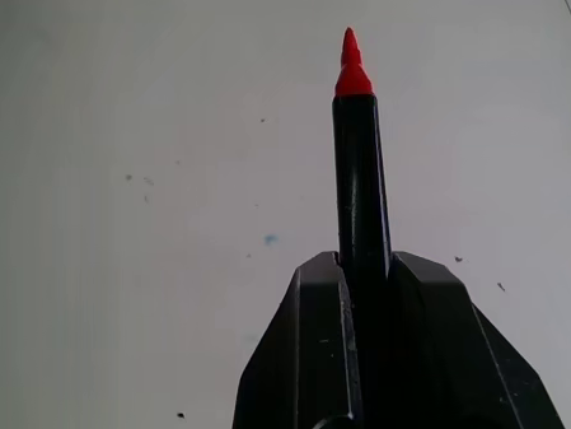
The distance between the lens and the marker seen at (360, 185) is 0.096 m.
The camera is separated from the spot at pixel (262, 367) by 0.064 m.
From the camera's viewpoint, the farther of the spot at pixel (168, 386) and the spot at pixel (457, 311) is the spot at pixel (168, 386).
